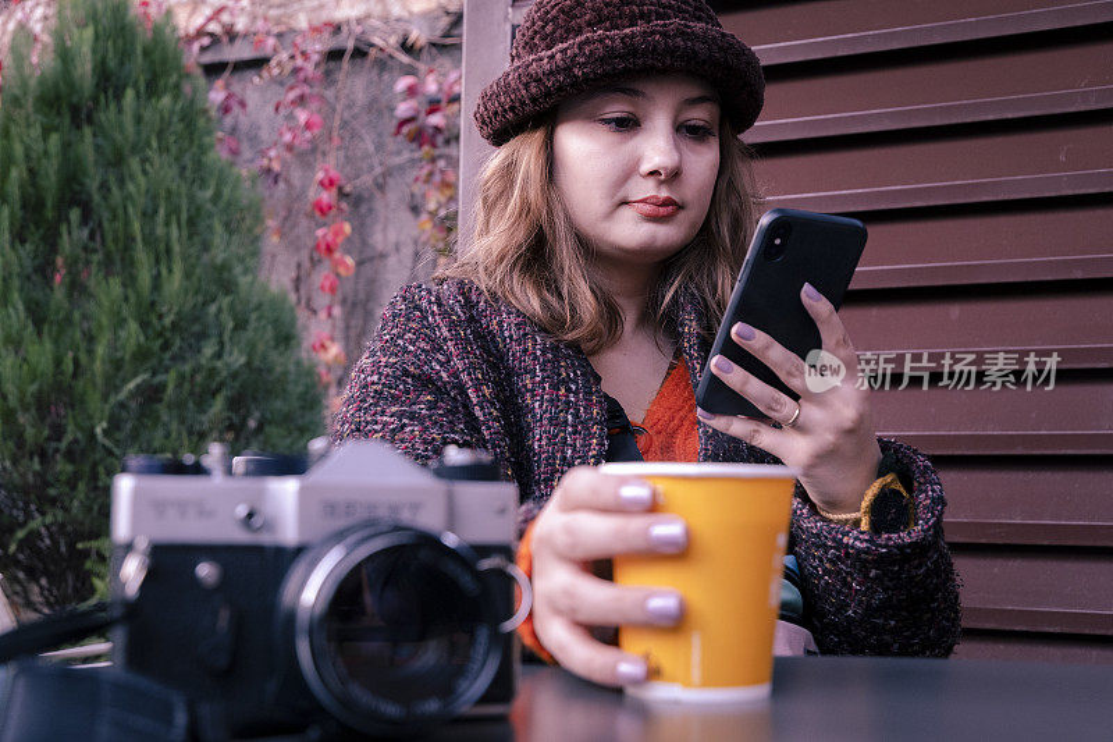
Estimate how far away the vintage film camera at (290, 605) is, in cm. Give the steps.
Edge pixels: (110, 577), (521, 577)
True size: about 21.5 cm
Size in the image = 521 - 110 = 411 px
Focal length: about 1040 px
Depth = focal length * true size / size in the image = 1040 * 21.5 / 411 = 54.4 cm
